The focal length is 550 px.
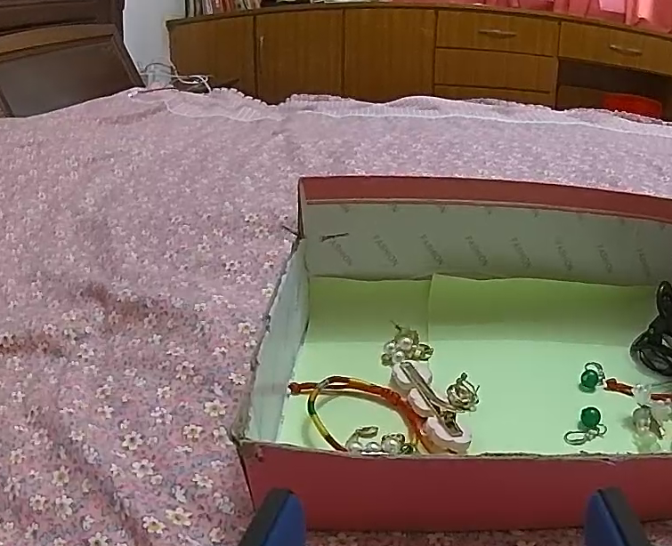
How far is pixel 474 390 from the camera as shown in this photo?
254mm

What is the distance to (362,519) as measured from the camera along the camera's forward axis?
0.608ft

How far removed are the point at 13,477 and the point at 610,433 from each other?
0.287 metres

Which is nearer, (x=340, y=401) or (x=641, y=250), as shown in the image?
(x=340, y=401)

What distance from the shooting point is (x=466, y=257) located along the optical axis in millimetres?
310

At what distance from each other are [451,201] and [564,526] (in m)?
0.179

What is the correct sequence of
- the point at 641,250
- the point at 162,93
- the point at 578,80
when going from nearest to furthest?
the point at 641,250, the point at 162,93, the point at 578,80

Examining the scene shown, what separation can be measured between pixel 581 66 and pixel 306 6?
1.183 meters

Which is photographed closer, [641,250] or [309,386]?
[309,386]

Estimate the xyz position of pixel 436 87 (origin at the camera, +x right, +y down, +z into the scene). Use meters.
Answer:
(0.384, -0.777, 2.155)

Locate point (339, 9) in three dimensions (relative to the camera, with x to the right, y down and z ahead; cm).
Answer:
(-2.8, -108.9, 207.7)

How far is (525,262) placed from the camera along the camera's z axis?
30.7cm

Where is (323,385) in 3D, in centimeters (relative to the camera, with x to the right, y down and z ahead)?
(-0.6, 5.2, 25.5)

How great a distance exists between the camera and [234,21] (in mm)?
2142

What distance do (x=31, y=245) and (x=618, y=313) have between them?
0.491 meters

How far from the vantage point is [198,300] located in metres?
0.335

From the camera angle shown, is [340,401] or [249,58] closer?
[340,401]

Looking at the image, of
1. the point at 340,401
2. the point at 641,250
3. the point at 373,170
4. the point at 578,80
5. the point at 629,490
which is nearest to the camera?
the point at 629,490

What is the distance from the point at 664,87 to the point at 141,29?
221.9 centimetres

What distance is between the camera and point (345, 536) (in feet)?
0.617

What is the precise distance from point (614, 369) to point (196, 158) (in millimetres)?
518

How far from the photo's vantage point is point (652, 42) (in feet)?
6.326

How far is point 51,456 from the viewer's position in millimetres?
228
